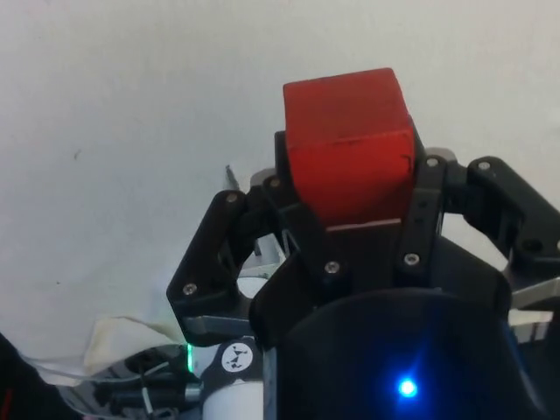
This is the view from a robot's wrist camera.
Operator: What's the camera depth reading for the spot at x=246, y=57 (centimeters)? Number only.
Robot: 50.0
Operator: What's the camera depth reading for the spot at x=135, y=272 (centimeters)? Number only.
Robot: 69.3
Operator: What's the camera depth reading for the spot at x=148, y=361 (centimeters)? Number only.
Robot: 81.1
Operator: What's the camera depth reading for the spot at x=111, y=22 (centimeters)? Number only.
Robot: 46.6
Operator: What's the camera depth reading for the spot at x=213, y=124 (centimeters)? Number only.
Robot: 54.8
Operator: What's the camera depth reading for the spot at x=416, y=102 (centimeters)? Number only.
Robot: 55.4
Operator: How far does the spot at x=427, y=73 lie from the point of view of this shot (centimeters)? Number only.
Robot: 53.1
